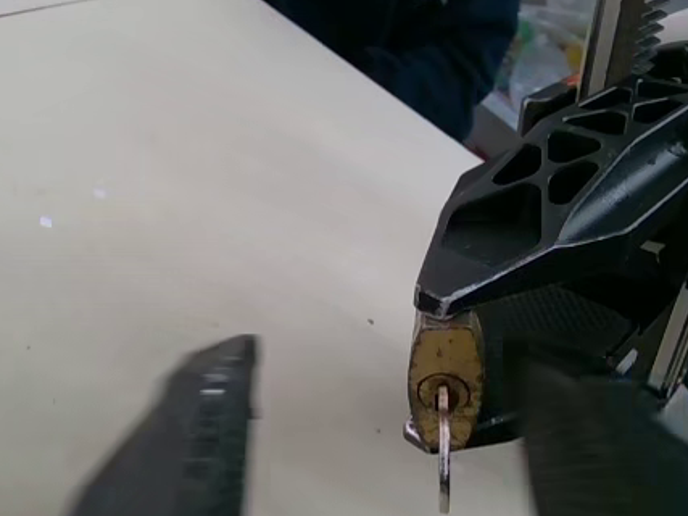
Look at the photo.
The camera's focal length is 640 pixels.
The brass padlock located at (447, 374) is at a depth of 10 centimeters.
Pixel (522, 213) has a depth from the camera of 10 centimeters.
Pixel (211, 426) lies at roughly 7 centimeters from the camera.
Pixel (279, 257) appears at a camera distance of 31 centimeters.
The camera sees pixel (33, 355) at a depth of 18 centimeters.
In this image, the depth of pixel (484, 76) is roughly 106 centimeters.
